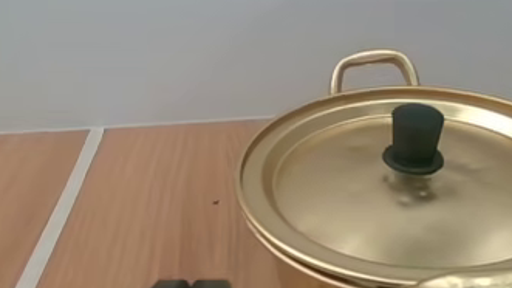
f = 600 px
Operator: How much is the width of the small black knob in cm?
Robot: Somewhere near 2.0 cm.
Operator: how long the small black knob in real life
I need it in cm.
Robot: 3.2 cm.
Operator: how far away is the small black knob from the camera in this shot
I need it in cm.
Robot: 26.6 cm from the camera.
